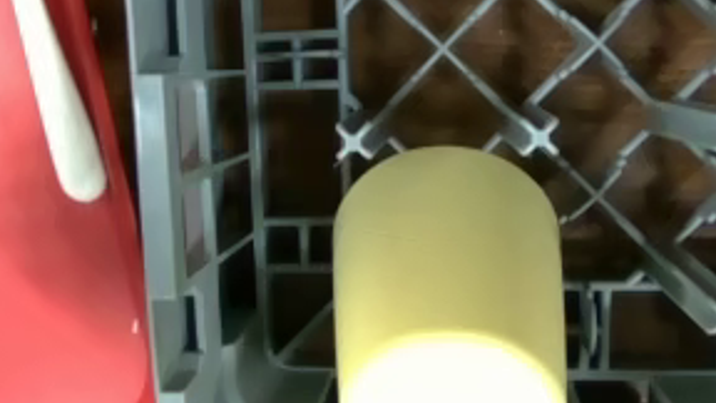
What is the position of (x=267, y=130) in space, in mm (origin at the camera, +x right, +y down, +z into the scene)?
(-36, -28, 321)

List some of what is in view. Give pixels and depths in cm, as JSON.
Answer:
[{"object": "yellow cup", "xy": [448, 322], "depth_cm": 19.5}]

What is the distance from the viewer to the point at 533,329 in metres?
0.201

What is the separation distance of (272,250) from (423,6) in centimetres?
11.3

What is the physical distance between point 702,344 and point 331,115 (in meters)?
0.169

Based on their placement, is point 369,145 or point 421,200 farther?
point 369,145

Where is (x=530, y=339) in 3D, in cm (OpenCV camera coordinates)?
(4.2, 3.4, 20.0)

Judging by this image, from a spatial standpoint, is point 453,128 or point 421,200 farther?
point 453,128

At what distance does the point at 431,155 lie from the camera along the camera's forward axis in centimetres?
22.6

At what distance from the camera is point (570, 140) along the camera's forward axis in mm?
308

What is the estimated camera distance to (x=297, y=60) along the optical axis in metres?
0.313

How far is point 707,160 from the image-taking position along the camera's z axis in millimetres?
300

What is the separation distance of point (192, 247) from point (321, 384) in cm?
9.6

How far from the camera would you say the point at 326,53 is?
31.0cm

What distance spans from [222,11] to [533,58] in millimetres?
117

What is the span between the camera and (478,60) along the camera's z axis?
307 millimetres

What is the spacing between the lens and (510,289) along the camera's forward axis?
0.666ft

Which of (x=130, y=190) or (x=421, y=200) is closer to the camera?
(x=421, y=200)
